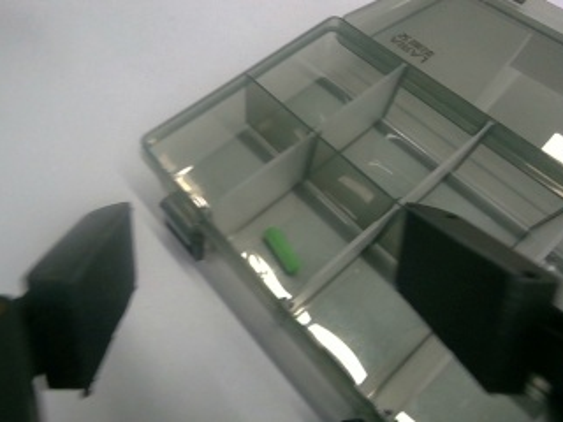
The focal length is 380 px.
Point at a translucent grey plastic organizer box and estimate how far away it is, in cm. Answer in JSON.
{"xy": [257, 145], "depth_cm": 21.8}
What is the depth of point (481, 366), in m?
0.07
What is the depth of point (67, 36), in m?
0.27
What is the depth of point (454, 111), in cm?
18.2
